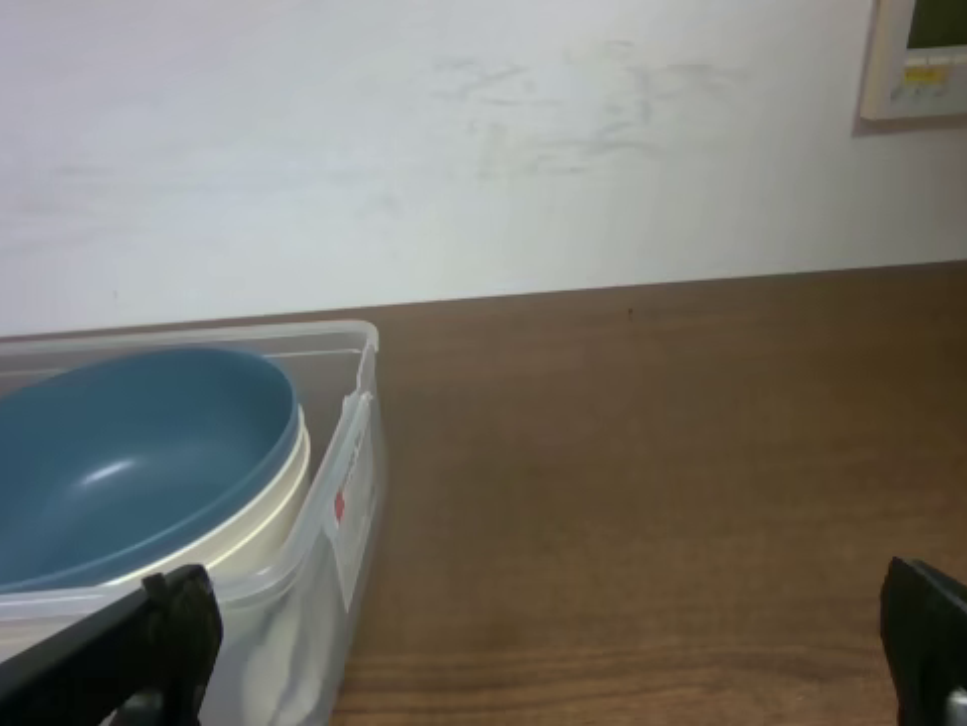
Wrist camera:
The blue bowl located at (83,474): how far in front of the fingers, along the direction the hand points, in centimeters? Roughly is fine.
21 cm
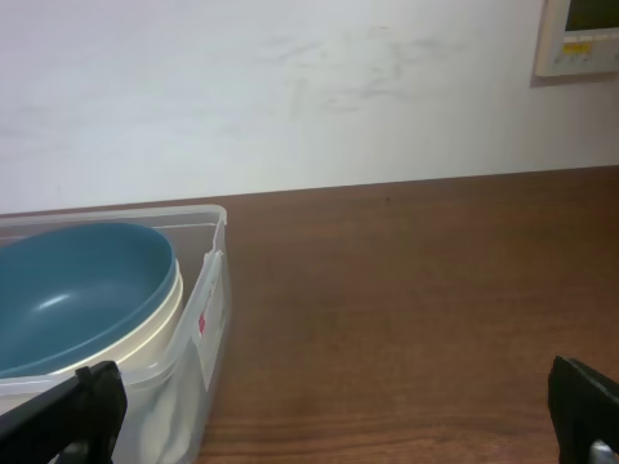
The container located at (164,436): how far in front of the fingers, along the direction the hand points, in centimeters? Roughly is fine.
10 cm
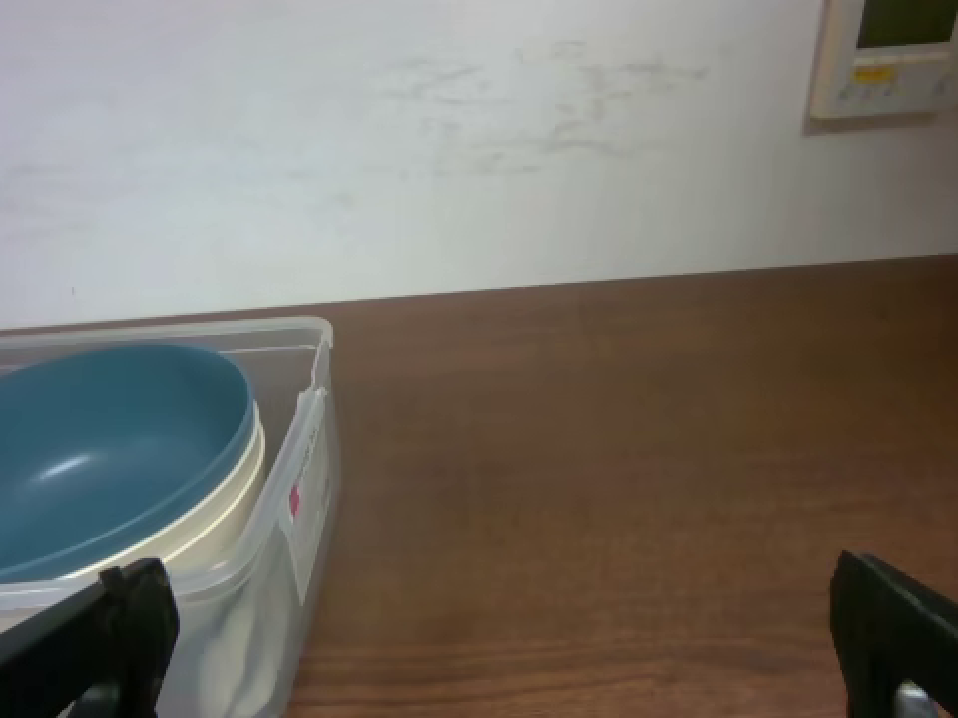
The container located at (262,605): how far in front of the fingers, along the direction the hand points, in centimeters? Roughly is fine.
11 cm
